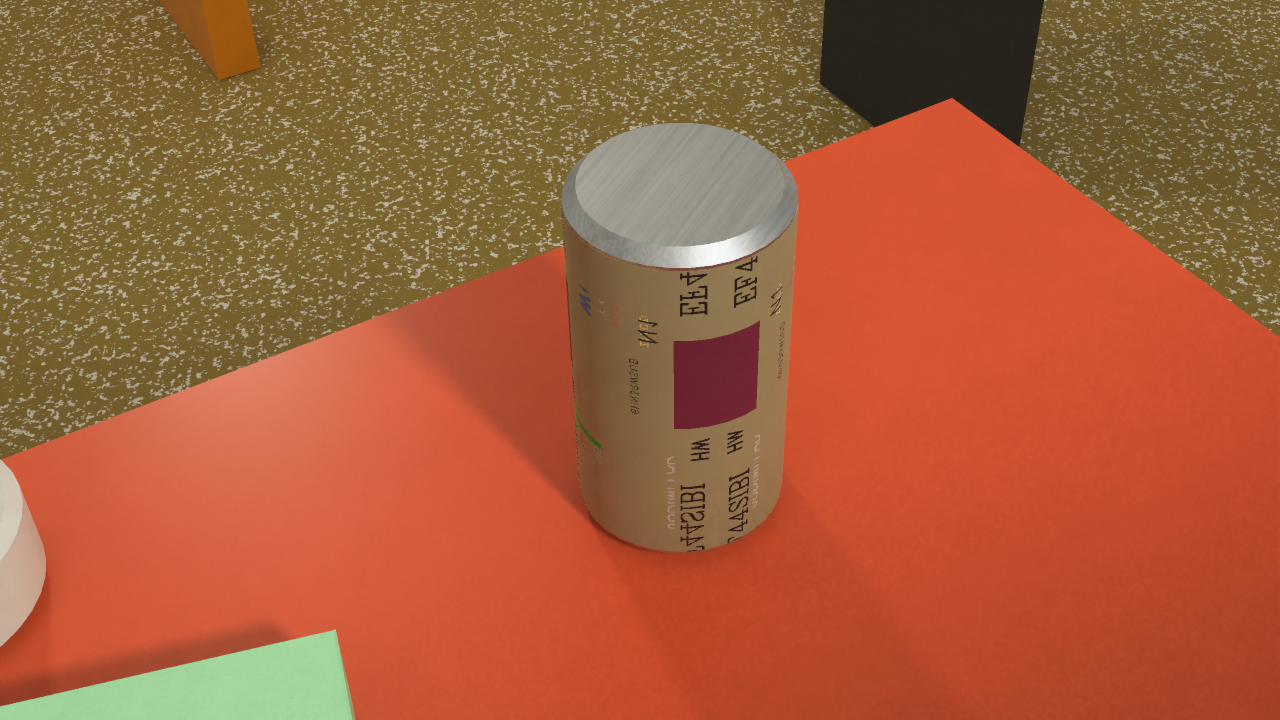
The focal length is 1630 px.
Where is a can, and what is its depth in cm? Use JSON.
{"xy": [680, 332], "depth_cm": 44.6}
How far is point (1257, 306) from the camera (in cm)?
180.5
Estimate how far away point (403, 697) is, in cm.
47.4
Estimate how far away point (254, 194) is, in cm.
199.4
